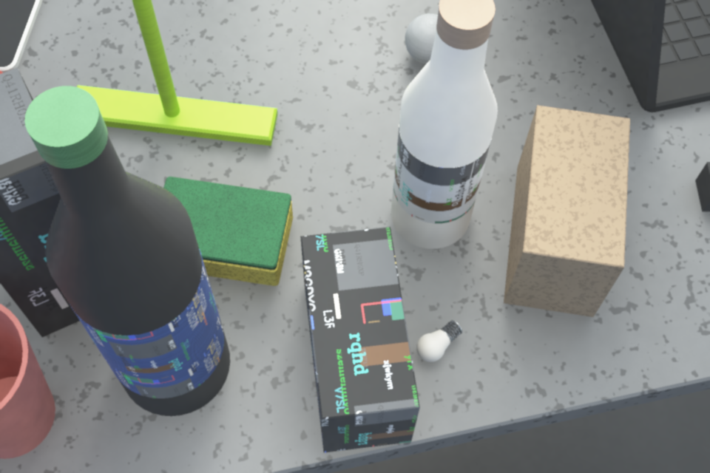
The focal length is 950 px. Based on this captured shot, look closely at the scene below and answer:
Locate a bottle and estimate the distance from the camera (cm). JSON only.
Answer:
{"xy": [128, 262], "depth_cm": 46.0}

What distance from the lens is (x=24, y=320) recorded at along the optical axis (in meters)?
0.67

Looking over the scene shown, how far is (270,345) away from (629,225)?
11.08 inches

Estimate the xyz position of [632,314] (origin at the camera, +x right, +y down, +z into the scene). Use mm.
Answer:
(198, 56, 680)

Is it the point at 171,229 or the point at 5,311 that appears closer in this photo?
the point at 171,229

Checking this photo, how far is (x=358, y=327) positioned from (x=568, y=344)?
170mm

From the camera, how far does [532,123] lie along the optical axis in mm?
669

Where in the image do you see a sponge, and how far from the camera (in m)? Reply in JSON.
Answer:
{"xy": [237, 228], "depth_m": 0.669}

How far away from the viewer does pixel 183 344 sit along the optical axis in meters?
0.55

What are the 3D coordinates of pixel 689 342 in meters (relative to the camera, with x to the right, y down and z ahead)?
(0.236, 0.075, 0.671)

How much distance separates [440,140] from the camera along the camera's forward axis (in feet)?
1.89

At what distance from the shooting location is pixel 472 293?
0.69 meters

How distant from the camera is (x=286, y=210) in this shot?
676 mm

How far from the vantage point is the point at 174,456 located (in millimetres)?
629

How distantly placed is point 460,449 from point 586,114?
919 mm

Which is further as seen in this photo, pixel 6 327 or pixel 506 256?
pixel 506 256

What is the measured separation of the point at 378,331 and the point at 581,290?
0.15 metres

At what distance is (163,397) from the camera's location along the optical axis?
0.60 m

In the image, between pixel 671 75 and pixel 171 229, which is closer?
pixel 171 229
